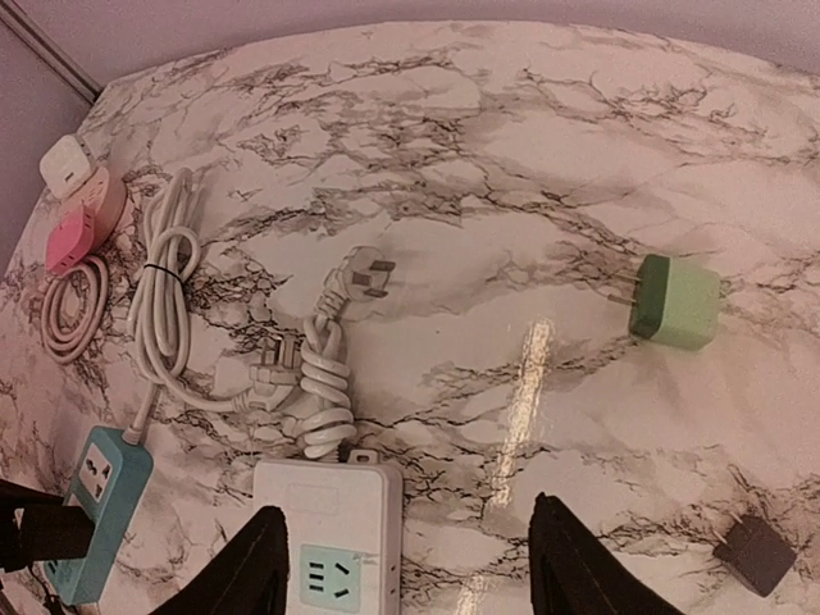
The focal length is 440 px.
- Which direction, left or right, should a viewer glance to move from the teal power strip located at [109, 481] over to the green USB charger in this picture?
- Right
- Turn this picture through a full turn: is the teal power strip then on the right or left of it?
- Left
